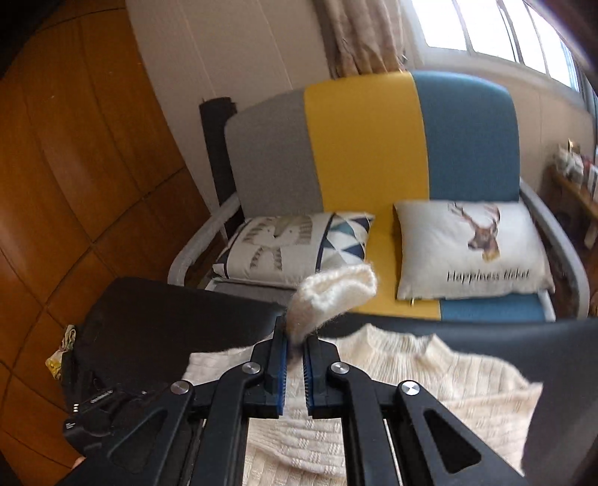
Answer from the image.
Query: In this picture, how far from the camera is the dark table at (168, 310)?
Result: 20.0 inches.
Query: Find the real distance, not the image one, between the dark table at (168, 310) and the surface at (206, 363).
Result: 8.9 inches.
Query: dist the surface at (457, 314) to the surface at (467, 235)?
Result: 8.4 inches.
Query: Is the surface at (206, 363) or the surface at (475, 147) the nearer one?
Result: The surface at (206, 363).
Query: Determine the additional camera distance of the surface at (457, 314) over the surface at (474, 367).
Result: 10.0 inches.
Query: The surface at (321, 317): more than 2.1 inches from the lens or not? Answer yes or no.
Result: Yes.
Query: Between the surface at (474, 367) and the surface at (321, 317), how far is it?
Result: 11.5 inches.
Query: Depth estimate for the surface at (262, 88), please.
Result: 32.8 inches.
